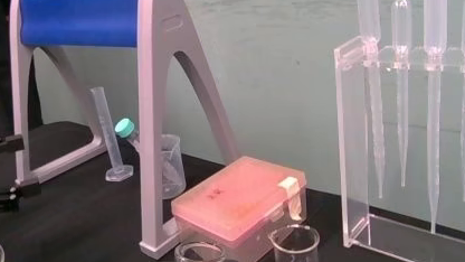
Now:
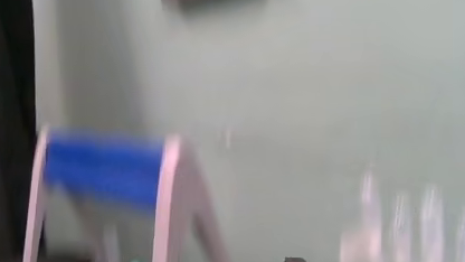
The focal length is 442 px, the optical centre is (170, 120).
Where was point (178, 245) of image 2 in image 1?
[164, 79]
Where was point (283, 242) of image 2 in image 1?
[279, 97]
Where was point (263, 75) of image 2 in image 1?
out of view
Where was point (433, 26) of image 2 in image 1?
out of view
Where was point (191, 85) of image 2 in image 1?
out of view
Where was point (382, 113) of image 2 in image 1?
out of view
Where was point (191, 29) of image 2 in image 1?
out of view
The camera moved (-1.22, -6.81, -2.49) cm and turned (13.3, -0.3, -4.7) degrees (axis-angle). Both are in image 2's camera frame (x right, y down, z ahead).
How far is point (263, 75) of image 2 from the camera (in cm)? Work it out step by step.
Same point in image 1: out of view, so can't triangulate
Estimated depth: about 81.3 cm
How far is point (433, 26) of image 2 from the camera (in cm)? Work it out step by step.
Same point in image 1: out of view, so can't triangulate
Estimated depth: about 59.4 cm
